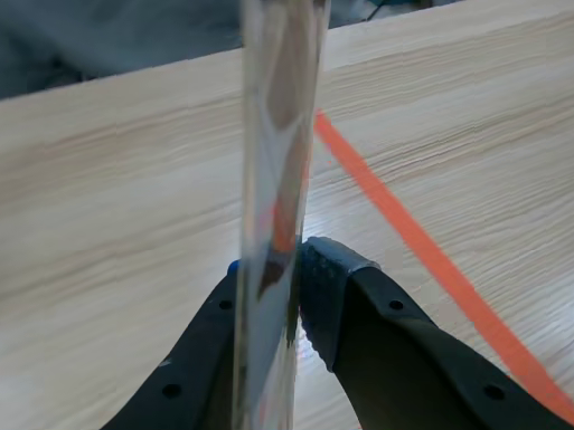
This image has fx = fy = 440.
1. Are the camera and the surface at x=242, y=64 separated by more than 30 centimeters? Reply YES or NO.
YES
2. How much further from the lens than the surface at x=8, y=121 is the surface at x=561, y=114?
7.2 centimeters
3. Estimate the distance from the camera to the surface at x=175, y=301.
28.3 centimeters
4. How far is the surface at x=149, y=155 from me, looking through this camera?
36.8 centimeters
